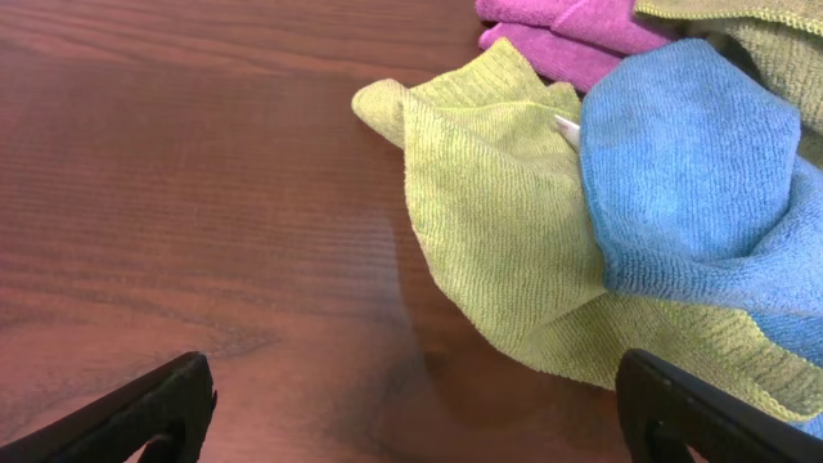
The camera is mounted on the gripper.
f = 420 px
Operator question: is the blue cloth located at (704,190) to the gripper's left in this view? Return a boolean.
false
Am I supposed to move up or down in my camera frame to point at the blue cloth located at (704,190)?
up
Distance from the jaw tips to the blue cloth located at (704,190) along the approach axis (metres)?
approx. 0.101 meters
